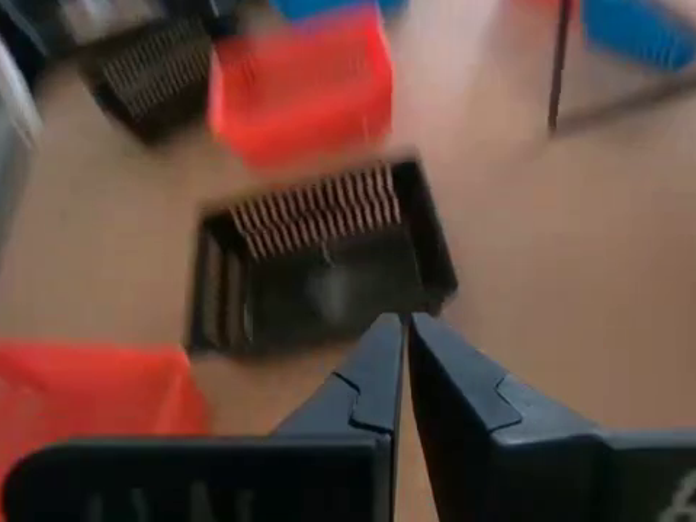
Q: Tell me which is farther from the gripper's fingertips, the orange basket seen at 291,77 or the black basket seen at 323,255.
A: The orange basket
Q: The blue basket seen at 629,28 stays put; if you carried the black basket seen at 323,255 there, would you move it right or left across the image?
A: Right
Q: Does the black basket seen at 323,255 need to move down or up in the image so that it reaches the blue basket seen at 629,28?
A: Up
